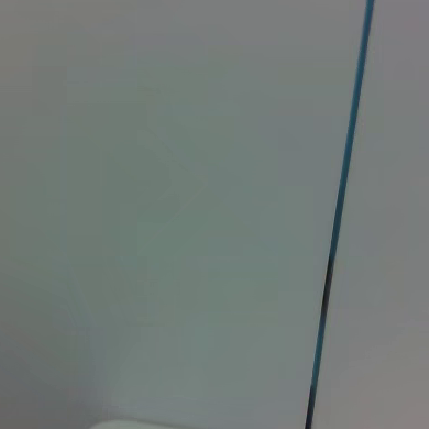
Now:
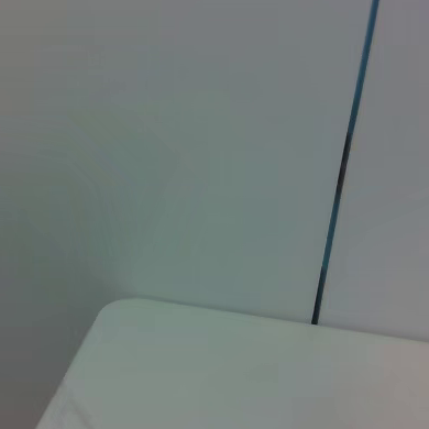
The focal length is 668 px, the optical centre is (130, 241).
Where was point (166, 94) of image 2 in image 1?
[145, 216]
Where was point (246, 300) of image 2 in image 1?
[235, 421]
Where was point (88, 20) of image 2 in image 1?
[66, 147]
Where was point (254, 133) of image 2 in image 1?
[235, 254]
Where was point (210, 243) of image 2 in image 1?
[195, 363]
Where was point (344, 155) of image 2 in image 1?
[326, 276]
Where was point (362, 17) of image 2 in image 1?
[335, 144]
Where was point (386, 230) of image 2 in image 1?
[374, 350]
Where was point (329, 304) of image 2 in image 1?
[320, 425]
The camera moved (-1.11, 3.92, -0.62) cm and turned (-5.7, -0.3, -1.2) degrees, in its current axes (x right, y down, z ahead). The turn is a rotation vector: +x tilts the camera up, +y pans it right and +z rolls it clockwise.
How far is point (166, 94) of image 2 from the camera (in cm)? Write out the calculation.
In image 1: (145, 216)
Lens distortion: small
Corrected for the turn = (145, 216) rotated by (5.7, 0.3, 1.2) degrees = (150, 149)
Disparity in y = 149 - 94 = 55 px
Pixels from centre = 149 - 241 = -92 px
Depth = (focal length * move down - pixels from centre * move ahead) / disparity = (668 * 3.92 - (-92) * (-0.62)) / 55 = (2618.56 - 57.04) / 55 = 2561.52 / 55 = 46.6 cm
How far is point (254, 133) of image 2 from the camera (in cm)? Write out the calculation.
In image 1: (235, 254)
Lens distortion: small
Corrected for the turn = (235, 254) rotated by (5.7, 0.3, 1.2) degrees = (239, 190)
Disparity in y = 190 - 133 = 57 px
Pixels from centre = 190 - 241 = -51 px
Depth = (focal length * move down - pixels from centre * move ahead) / disparity = (668 * 3.92 - (-51) * (-0.62)) / 57 = (2618.56 - 31.62) / 57 = 2586.94 / 57 = 45.4 cm
